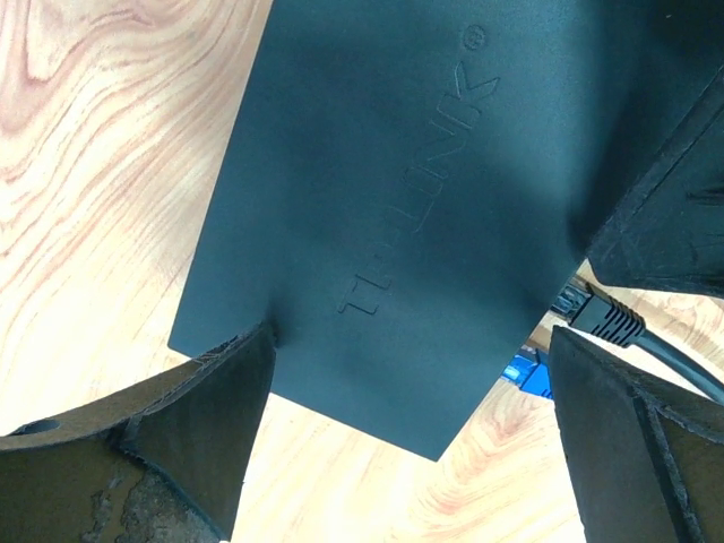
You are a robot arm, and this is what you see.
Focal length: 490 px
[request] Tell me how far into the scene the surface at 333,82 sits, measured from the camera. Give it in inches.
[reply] 4.7 inches
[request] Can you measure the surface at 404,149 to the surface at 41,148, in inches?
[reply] 4.9 inches
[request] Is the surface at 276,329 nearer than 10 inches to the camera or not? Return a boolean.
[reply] True
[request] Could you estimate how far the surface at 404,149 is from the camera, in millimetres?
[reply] 123 millimetres
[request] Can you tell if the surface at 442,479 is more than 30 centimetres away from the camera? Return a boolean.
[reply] False
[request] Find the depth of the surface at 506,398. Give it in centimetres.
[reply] 18.2 centimetres
